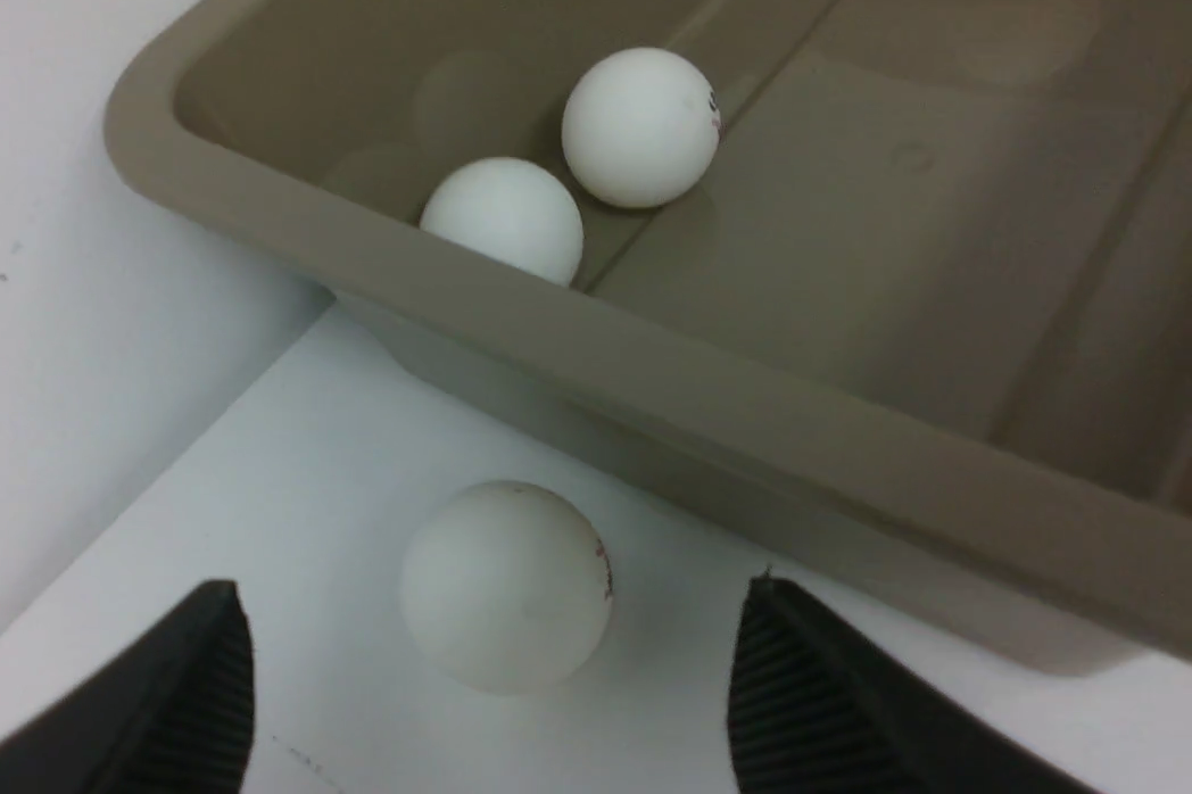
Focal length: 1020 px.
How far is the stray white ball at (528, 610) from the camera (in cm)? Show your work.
Actual size ≈ 3.7 cm
Edge pixels: (436, 518), (581, 663)
Size in the image = sqrt((581 - 436)^2 + (663 - 518)^2) = 205 px
Depth = focal length * actual size / size in the image = 1020 * 3.7 / 205 = 18.4 cm
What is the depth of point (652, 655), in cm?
20.0
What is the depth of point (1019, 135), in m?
0.26
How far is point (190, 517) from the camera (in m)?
0.25
